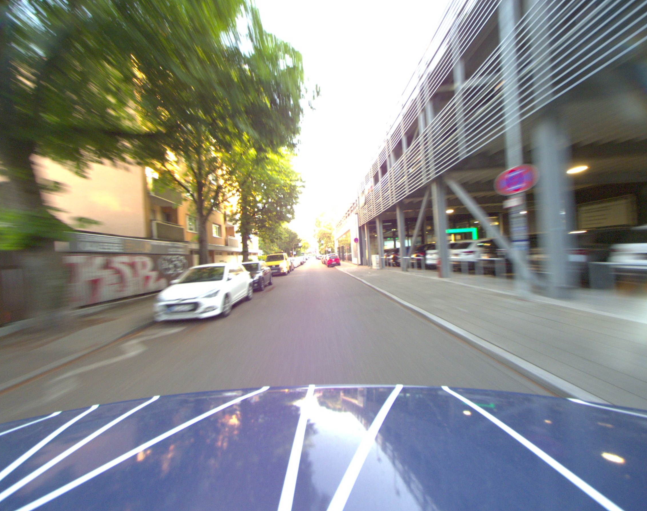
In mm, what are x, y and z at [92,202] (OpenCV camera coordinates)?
(-13470, -3051, 14427)

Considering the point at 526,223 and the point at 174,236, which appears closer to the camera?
the point at 174,236

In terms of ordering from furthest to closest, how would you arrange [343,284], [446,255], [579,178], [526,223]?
[526,223], [579,178], [343,284], [446,255]

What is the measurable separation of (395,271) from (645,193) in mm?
16267

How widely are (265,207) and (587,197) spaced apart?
86.2ft

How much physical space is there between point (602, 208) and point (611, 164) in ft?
23.9

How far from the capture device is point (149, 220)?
49.7ft

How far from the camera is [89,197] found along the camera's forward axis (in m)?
14.4

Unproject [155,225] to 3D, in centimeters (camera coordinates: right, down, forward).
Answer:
(-1024, -180, 1528)

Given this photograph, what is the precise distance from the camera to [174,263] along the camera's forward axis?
41.2ft

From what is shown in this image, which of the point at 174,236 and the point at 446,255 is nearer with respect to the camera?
the point at 446,255

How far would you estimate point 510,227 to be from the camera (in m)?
30.1

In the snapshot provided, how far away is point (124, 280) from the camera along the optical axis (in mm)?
9122

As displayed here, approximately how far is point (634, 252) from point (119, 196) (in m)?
20.5

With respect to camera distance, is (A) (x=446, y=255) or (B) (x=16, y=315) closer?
(B) (x=16, y=315)

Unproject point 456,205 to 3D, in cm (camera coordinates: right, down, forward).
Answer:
(1086, -408, 2180)

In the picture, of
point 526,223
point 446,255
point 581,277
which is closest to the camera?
point 581,277

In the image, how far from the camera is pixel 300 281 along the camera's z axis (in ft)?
53.8

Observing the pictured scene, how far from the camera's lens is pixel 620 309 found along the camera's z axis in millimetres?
5549

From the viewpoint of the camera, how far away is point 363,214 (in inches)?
1040

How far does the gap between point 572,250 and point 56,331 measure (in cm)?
1165

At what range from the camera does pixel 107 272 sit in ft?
27.6

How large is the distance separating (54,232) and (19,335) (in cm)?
254
